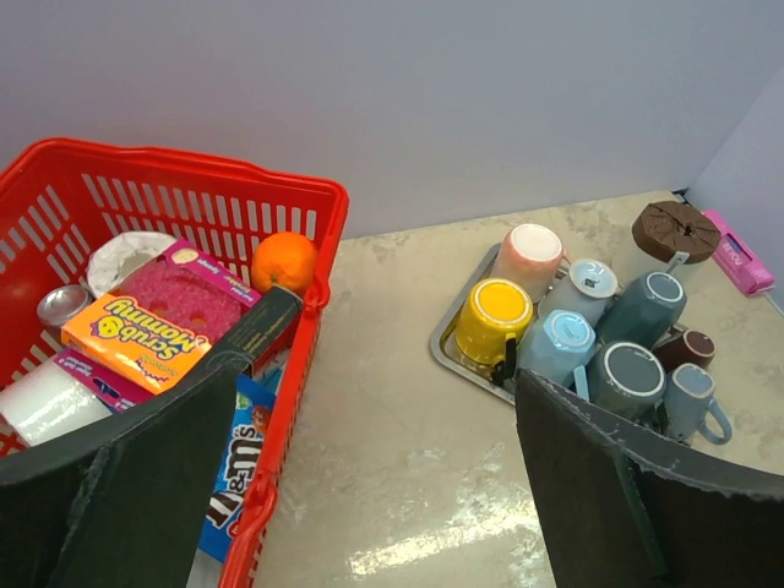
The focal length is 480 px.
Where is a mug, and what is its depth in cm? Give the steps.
Location: (690, 401)
Endpoints: (698, 366), (698, 430)
Span in the image = 430 - 366 = 64 px
Real span ≈ 7.7 cm
Distance = focal length · real span / span in the image = 480 · 7.7 / 64 = 57.8 cm
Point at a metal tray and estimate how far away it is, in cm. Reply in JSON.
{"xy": [442, 339], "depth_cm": 65.3}
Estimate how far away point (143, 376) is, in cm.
38.6
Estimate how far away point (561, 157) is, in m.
0.761
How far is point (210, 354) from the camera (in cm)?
40.4
